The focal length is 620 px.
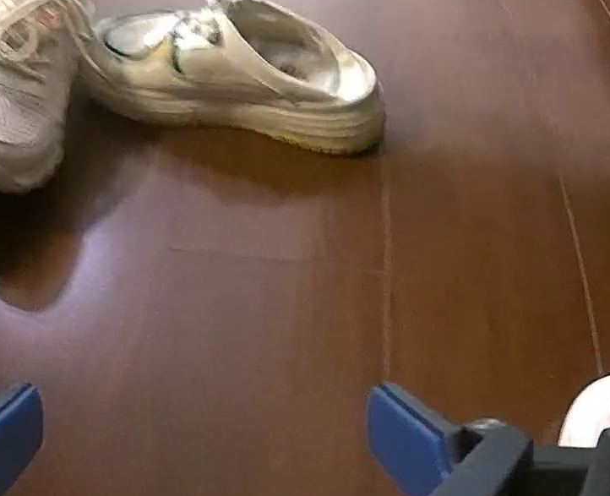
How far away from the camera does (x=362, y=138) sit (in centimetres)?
46.4

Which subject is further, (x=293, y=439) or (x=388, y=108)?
(x=388, y=108)

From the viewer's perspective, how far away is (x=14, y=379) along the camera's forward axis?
344 millimetres

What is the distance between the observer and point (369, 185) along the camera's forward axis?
459mm

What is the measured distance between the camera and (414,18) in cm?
60.5

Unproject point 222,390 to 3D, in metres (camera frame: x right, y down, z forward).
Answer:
(-0.046, 0.082, 0.354)

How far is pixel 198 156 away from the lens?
46.4cm

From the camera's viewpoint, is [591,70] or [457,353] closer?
[457,353]

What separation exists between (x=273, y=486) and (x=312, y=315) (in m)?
0.110

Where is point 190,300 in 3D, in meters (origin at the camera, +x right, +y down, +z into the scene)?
(-0.071, 0.033, 0.389)

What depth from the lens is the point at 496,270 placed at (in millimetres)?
421

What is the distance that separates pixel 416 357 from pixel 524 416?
0.252ft

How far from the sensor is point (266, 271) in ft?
1.332

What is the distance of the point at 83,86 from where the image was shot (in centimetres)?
46.7

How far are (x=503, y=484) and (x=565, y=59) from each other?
60.4 centimetres

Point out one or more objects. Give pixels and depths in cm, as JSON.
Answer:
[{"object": "wooden floor", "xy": [221, 236], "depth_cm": 42.2}]

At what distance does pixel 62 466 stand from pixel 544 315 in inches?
12.35
